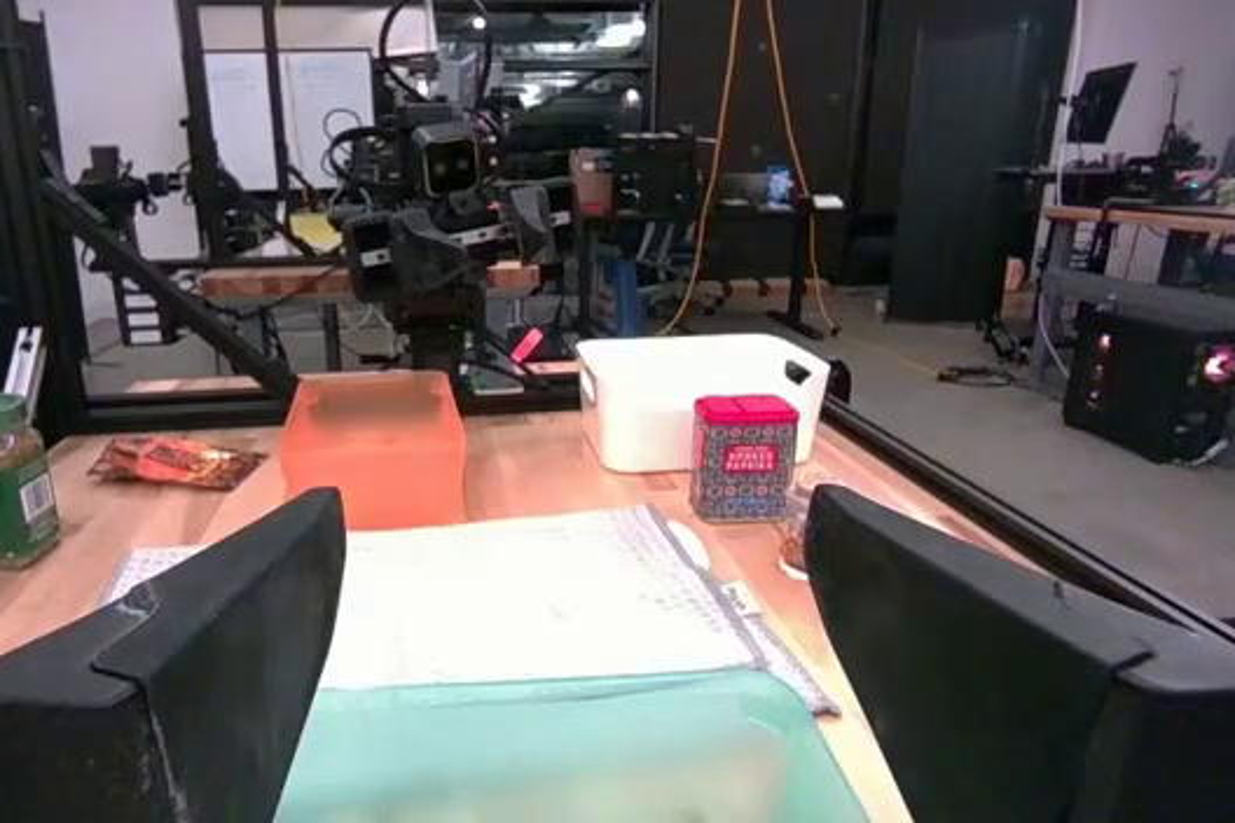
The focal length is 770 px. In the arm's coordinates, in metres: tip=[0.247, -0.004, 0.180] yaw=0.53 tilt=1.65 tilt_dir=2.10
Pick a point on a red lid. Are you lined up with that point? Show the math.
Red lid: pixel (719, 410)
Spot straight below the gripper: below the image
Gap right in the image ≈ 0.123 m
Gap up in the image ≈ 0.406 m
Image right, in the arm's axes = (cos(yaw), sin(yaw)) = (cos(0.53), sin(0.53)) = (0.863, 0.506)
Image up, in the arm's axes = (-sin(yaw), cos(yaw)) = (-0.506, 0.863)
Move = gap right × image right + gap up × image up = 0.123 × (0.863, 0.506) + 0.406 × (-0.506, 0.863) = (-0.099, 0.413) m
New position = tip + move = (0.247, -0.004) + (-0.099, 0.413) = (0.148, 0.409) m
Distance to move = √((-0.099)² + 0.413²) = 0.425 m
Lined up (within 0.02 m)? 0.425 ≥ 0.02, so no
